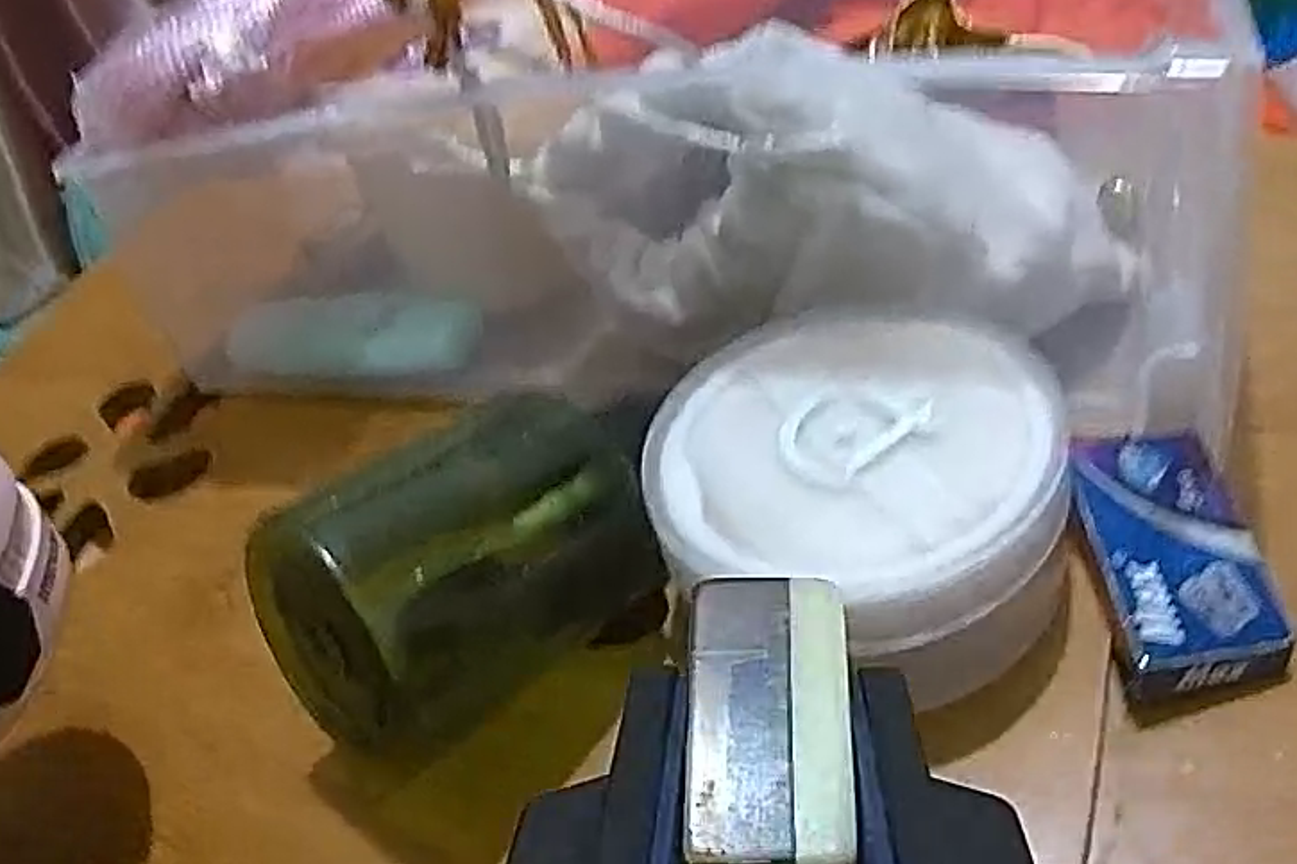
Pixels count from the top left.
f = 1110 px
Suppose the image is mirrored across its horizontal midline. Is the blue box at column 1183, row 580 then left or right of centre?
Right.
In the picture, is moving to the green jar from the centre a move away from or towards the right edge?
Away from.
If the blue box at column 1183, row 580 were pushed sideways toward the image's nearest edge, would it go right or left?
Right.
